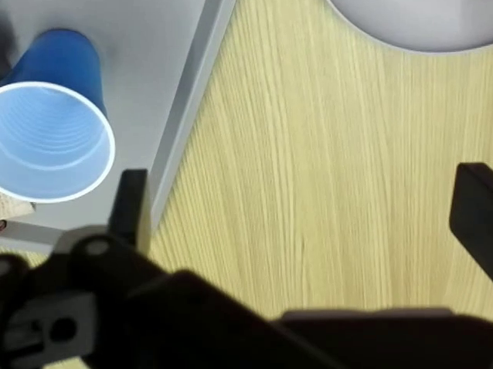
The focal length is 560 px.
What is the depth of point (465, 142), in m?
0.530
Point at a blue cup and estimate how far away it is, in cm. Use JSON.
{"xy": [37, 130], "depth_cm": 41.8}
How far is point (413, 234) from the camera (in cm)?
58.7
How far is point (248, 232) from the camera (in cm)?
56.8
